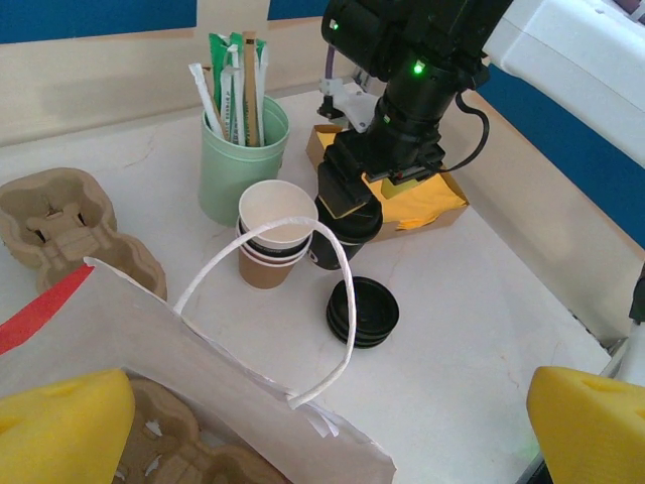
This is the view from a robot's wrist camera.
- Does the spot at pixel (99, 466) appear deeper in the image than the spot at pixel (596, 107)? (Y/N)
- N.
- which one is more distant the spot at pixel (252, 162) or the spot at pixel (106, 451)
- The spot at pixel (252, 162).
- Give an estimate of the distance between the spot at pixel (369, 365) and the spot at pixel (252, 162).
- 0.29 metres.
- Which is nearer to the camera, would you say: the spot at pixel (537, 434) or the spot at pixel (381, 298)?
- The spot at pixel (537, 434).
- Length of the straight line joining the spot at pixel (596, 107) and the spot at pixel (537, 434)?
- 0.24 metres.
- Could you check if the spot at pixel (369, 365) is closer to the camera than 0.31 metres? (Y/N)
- N.
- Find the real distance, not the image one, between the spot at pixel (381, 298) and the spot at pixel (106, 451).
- 0.46 metres.
